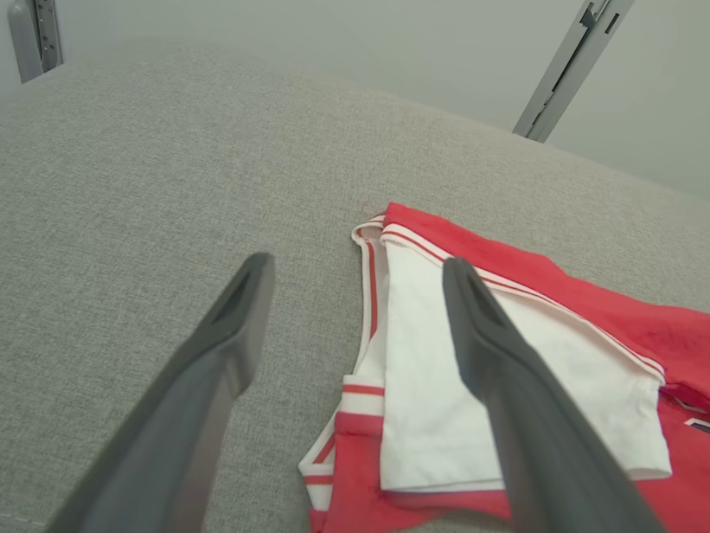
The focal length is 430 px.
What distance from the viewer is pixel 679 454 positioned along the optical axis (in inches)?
8.70

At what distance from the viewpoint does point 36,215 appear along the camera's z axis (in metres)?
0.23

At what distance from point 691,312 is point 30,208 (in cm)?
40.8

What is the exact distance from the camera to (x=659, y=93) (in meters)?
0.80

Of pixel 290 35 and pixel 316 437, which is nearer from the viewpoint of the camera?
pixel 316 437

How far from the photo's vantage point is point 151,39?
0.46 m

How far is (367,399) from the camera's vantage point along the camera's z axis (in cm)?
19.1

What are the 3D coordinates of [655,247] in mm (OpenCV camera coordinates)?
(267, -17, 377)

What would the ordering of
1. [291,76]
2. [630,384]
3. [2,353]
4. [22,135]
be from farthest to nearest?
[291,76] → [22,135] → [630,384] → [2,353]

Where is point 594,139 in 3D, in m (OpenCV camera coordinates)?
(0.501, -0.266, 0.876)

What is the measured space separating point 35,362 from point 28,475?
0.152 ft

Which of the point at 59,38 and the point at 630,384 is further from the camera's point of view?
the point at 59,38

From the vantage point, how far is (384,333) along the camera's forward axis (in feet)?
0.74

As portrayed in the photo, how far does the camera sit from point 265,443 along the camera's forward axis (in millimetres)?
188

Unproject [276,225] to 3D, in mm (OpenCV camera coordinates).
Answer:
(-50, -26, 266)

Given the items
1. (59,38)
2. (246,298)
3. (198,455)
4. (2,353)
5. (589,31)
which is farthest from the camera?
(59,38)

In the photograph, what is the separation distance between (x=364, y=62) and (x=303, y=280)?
71.4 cm

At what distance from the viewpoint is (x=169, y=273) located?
223 mm

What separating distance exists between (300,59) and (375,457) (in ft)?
2.69

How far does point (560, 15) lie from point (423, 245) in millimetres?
741

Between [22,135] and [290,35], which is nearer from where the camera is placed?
[22,135]

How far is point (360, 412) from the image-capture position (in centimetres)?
18.9

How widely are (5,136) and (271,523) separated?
0.30 meters
